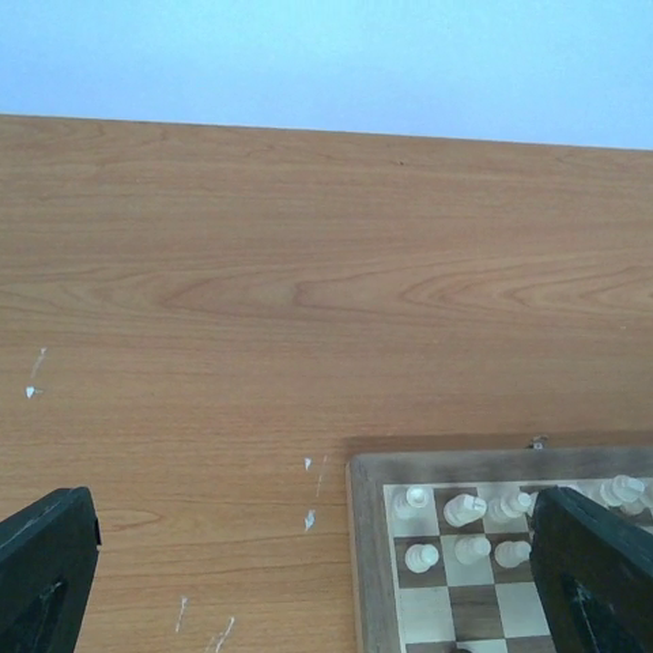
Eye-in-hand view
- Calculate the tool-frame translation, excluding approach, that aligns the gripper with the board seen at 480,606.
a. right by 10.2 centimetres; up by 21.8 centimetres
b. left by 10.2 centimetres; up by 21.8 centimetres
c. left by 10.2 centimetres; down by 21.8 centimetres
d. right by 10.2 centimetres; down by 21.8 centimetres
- d. right by 10.2 centimetres; down by 21.8 centimetres
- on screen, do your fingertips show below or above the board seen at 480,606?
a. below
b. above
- b. above
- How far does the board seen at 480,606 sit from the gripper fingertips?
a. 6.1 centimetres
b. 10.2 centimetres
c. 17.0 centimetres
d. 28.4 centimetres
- d. 28.4 centimetres
